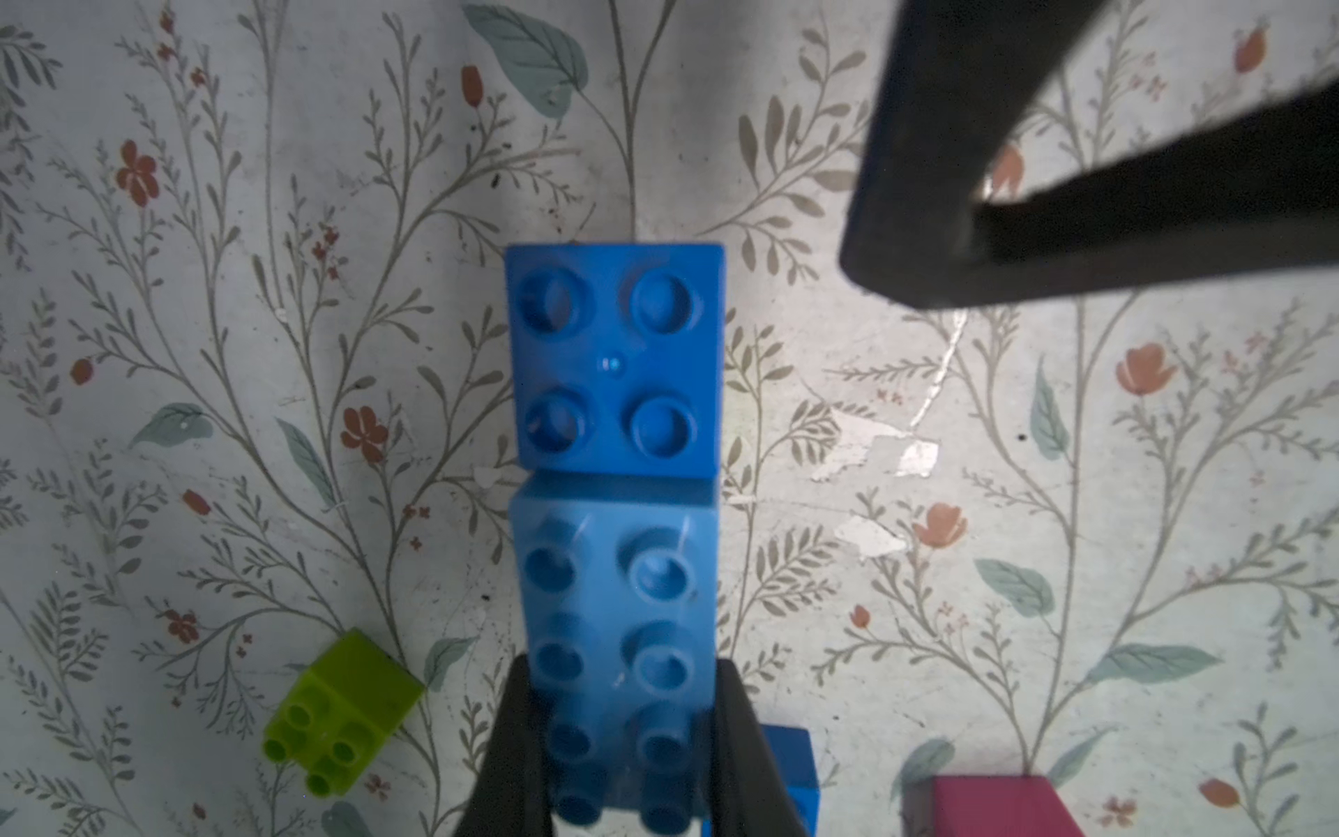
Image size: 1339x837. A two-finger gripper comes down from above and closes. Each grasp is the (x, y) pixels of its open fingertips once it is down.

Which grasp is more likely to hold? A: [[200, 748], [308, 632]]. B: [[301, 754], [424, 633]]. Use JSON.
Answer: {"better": "B", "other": "slips"}

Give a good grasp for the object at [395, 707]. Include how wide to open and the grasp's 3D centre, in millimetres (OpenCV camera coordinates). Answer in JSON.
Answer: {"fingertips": [[293, 643], [425, 750]], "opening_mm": 54, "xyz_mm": [-102, 86, 155]}

